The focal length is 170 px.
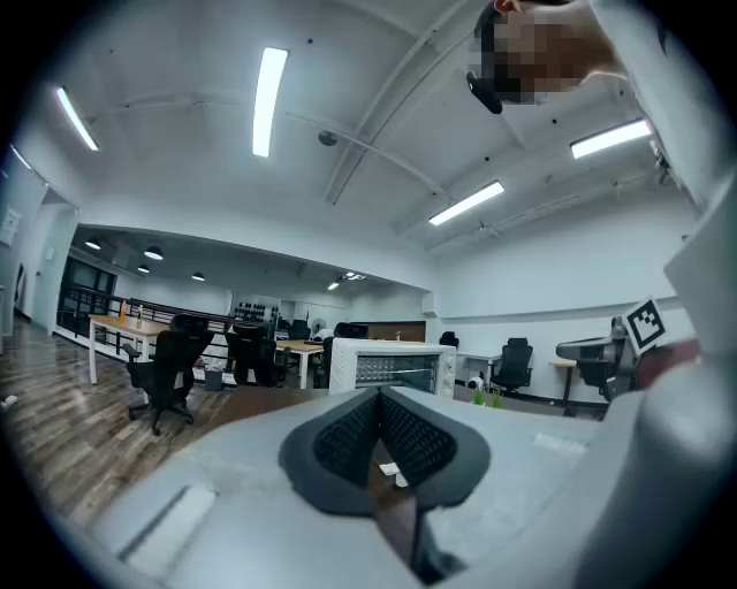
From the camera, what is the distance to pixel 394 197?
2.822m

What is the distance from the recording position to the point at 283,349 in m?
2.010

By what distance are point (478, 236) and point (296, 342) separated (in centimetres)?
384.4

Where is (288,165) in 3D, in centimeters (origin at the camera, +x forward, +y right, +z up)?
(218.4, -129.5, 206.0)

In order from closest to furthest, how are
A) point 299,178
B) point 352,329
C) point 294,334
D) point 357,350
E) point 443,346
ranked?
point 357,350, point 443,346, point 352,329, point 299,178, point 294,334

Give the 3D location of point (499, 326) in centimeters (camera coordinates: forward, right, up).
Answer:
(267.3, 227.8, -53.1)

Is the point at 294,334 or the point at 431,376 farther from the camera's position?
the point at 294,334

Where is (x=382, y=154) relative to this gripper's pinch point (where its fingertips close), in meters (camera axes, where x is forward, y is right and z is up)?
(1.566, 0.125, 1.693)

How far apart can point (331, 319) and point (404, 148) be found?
13.527 feet

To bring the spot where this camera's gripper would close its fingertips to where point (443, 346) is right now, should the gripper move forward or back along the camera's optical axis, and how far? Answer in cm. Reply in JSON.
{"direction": "forward", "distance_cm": 49.3}

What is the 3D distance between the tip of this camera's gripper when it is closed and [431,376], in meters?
0.600

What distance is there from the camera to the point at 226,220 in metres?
2.102

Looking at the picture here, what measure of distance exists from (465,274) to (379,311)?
2.771 meters

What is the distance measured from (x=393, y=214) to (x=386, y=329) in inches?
128.47

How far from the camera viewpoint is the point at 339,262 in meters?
2.978

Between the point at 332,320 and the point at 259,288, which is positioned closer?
the point at 259,288

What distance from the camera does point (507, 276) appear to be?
8.464 ft

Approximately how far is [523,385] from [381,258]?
3208 mm

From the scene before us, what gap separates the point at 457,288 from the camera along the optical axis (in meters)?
3.412

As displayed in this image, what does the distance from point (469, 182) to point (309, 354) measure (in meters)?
3.512

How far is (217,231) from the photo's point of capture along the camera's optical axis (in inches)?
80.30

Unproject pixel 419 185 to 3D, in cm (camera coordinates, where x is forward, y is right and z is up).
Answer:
(246.5, 77.6, 178.4)

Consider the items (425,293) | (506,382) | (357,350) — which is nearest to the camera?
(357,350)

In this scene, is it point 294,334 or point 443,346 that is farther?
point 294,334

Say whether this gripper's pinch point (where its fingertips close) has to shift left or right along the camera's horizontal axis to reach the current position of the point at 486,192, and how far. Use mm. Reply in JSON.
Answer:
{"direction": "right", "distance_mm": 1387}

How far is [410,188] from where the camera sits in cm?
255.1

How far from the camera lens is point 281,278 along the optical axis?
163.01 inches
